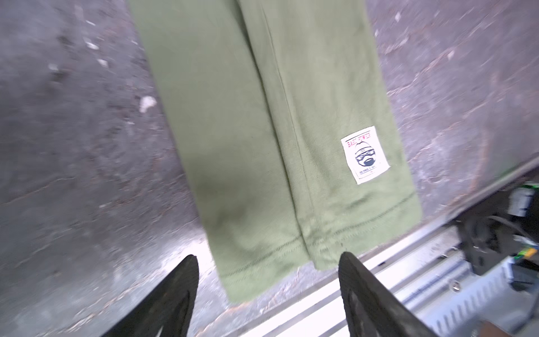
Measured from the fingertips, the cloth at (x=266, y=72) is 0.14 metres away.
